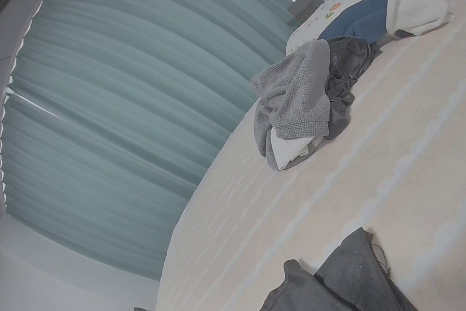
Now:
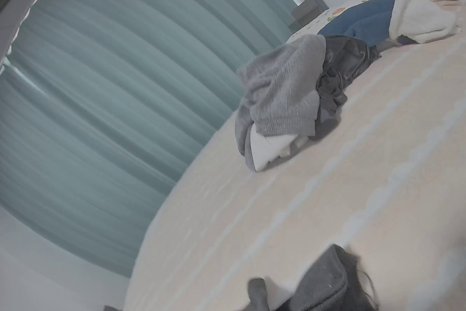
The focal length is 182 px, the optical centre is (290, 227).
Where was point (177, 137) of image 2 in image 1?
[193, 143]
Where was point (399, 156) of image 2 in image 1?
[402, 149]
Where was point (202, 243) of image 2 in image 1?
[234, 238]
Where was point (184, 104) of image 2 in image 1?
[196, 110]
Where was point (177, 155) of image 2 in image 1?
[194, 159]
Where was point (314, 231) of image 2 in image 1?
[335, 217]
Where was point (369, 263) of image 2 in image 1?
[381, 238]
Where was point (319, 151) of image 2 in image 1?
[334, 149]
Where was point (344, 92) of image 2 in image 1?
[351, 91]
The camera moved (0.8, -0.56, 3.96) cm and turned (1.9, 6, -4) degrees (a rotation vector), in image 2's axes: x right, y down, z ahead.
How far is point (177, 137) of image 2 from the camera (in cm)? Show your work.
Match in image 1: (193, 143)
Lens distortion: too large to triangulate
Estimated depth ~ 118.9 cm
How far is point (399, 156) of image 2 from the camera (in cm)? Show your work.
Match in image 1: (402, 149)
Lens distortion: too large to triangulate
Estimated depth ~ 14.4 cm
